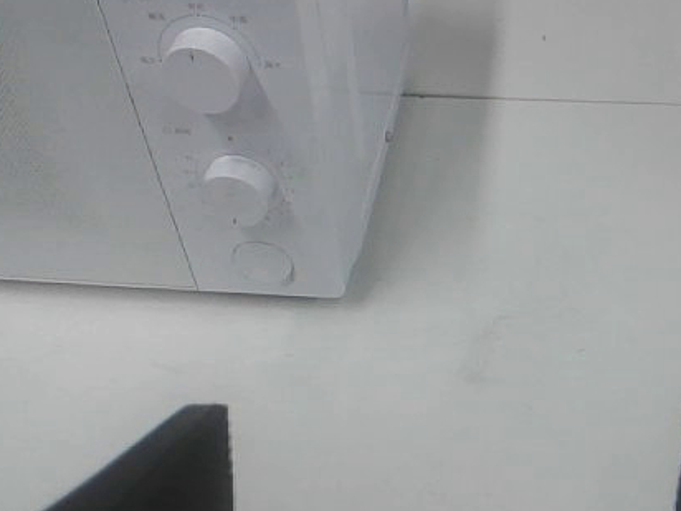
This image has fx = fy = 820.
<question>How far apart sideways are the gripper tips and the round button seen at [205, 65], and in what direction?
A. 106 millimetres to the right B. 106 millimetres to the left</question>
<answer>B</answer>
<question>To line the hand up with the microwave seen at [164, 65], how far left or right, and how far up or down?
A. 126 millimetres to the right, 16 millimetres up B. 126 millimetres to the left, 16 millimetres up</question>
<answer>B</answer>
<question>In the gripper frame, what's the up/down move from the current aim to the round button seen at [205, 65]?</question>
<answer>16 millimetres up</answer>
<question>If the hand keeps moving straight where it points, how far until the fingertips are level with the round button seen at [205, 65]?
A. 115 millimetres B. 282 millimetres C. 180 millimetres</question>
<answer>B</answer>
